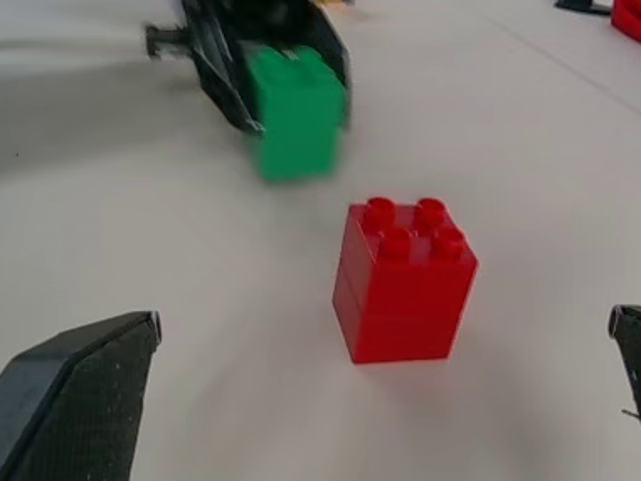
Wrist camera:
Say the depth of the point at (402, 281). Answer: I'd estimate 18.4 centimeters.
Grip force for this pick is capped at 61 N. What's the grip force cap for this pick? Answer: The grip force cap is 61 N.
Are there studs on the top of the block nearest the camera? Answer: Yes, it has studs.
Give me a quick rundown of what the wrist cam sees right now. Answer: A red toy brick with studs on top stands on a pale surface, between the dark gripper fingers at the left and right edges. Behind it, a blurry green block sits up against a black gripper-like object. Part of another red object shows in the top right corner.
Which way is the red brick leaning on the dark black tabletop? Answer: The tabletop isn't black, it's a pale off-white, and the brick is standing upright on it.
